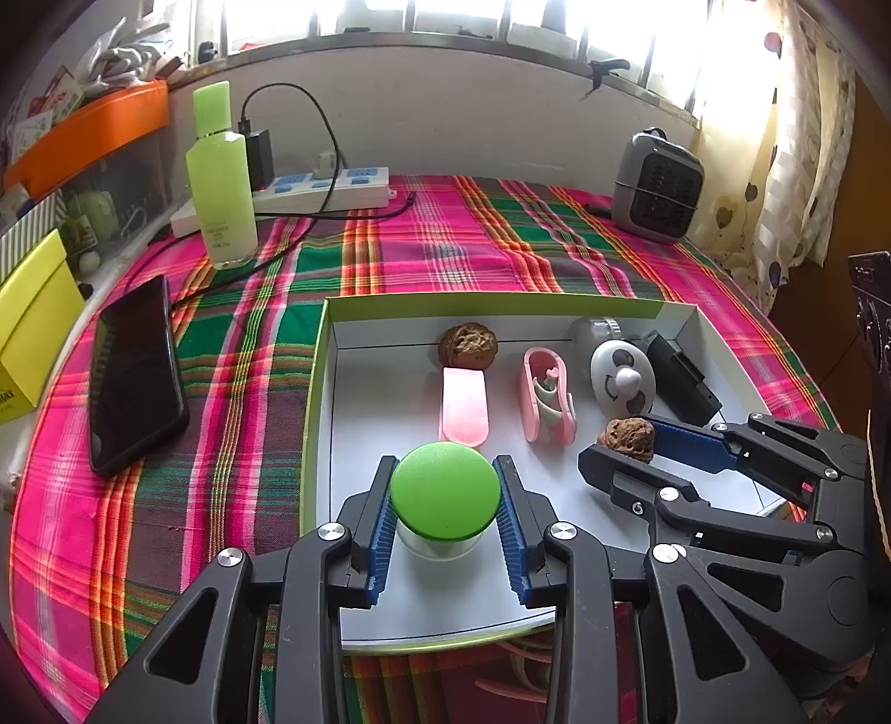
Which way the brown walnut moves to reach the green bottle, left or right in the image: left.
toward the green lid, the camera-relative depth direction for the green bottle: closer
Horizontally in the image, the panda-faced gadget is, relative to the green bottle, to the right.
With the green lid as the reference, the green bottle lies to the left in the picture.
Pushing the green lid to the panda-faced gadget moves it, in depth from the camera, farther
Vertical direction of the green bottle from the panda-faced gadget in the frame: up
